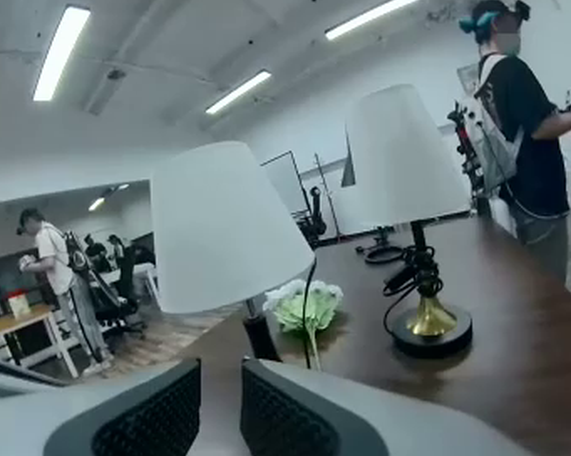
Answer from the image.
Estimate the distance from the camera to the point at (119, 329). around 2.50 m
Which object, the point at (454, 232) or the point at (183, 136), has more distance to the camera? the point at (183, 136)
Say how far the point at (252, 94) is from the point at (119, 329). around 4.26 m
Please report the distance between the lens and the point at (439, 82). around 3.09 m
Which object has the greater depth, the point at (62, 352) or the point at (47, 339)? the point at (47, 339)
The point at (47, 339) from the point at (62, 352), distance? around 0.97 m
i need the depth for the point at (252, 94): around 4.22 m
